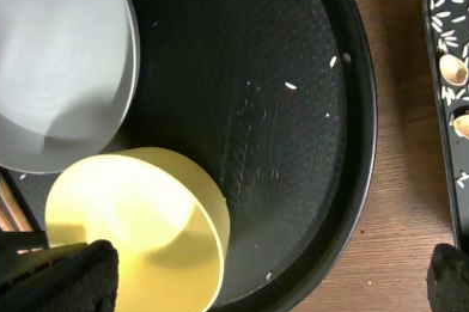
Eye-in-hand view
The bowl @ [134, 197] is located 0.20 m from the end effector's fingertips.
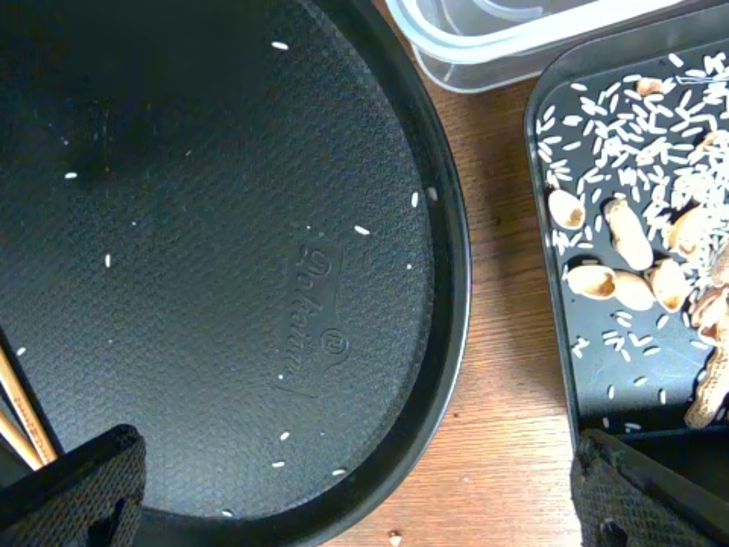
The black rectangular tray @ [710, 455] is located 0.20 m from the end effector's fingertips.
